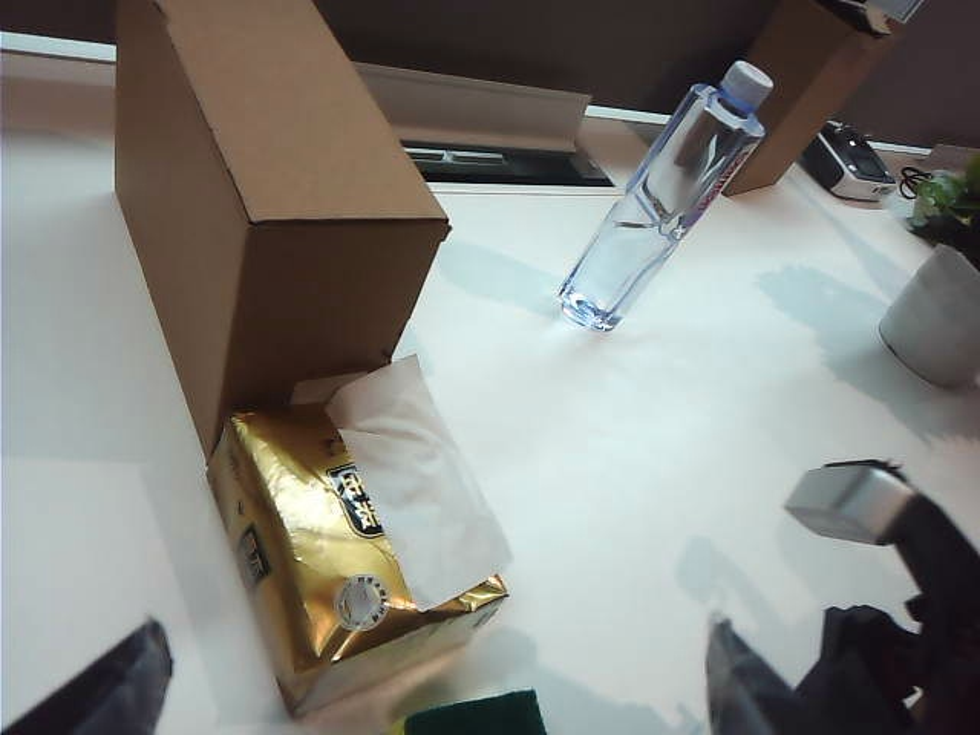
Operator: Please tell me the depth of the tissue pack at <342, 620> as seen from the camera.
Robot: 29.7 centimetres
Operator: gripper aperture needed for the bottle at <712, 130>?
Robot: 6.0 centimetres
Operator: Please tell me the depth of the bottle at <712, 130> as seen from the camera.
Robot: 48.5 centimetres
Operator: I'm curious how long the bottle at <712, 130> is.
Robot: 23.6 centimetres
